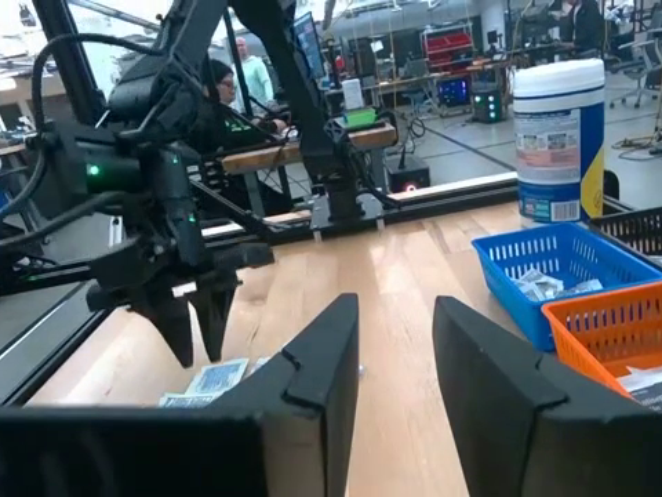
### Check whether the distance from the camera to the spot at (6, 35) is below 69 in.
no

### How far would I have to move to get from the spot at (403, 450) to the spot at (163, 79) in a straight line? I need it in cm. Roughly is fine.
39

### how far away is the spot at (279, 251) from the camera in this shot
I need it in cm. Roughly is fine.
75

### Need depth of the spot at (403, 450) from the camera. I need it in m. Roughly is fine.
0.31

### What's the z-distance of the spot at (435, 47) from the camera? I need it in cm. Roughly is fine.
426

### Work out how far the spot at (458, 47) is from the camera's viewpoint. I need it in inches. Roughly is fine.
168

